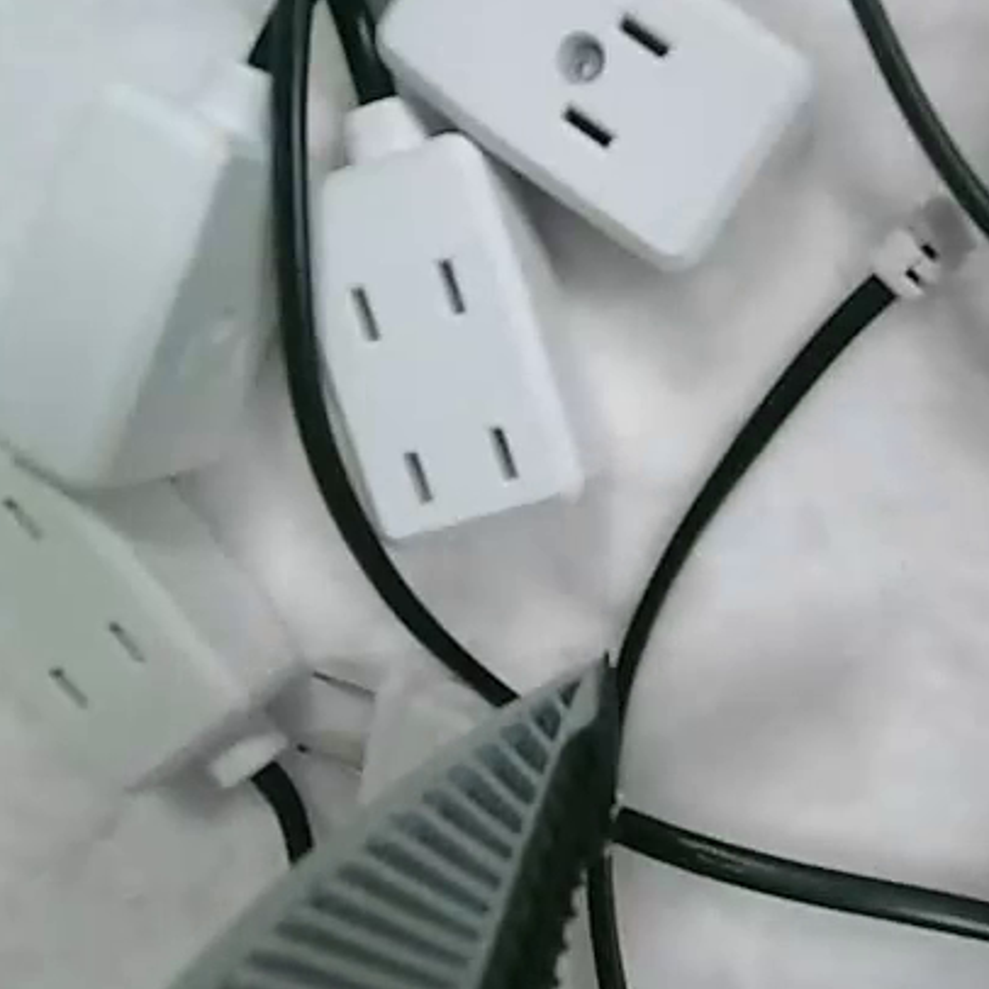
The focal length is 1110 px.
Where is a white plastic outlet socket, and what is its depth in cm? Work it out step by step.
Location: (437, 274)
Opposite edges: (384, 100), (489, 514)
Apparent size = sqrt((489 - 384)**2 + (514 - 100)**2) = 427 px
Real size ~ 5.3 cm
Depth = focal length * real size / apparent size = 1110 * 5.3 / 427 = 13.8 cm
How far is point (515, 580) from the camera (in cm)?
15.7
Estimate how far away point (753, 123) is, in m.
0.129
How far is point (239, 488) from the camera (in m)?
0.159
